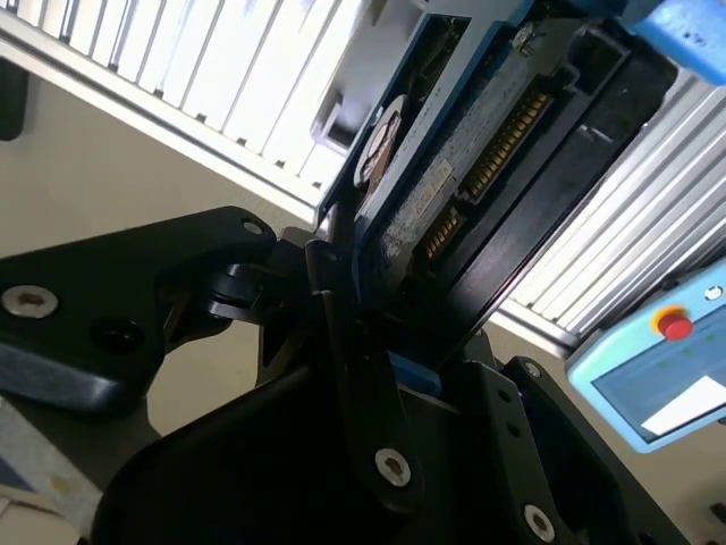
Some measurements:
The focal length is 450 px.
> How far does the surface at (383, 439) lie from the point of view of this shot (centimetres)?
7.1cm
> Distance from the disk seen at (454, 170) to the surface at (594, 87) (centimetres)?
3.5cm
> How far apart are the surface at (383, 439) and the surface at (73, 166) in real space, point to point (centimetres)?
151.4cm
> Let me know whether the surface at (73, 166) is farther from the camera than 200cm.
no
